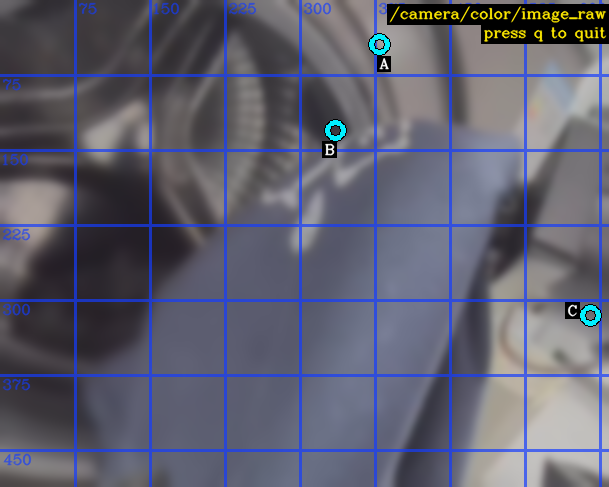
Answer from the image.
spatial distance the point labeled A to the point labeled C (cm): 18.7
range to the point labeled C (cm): 12.0
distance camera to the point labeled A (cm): 22.3
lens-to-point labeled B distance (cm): 25.1
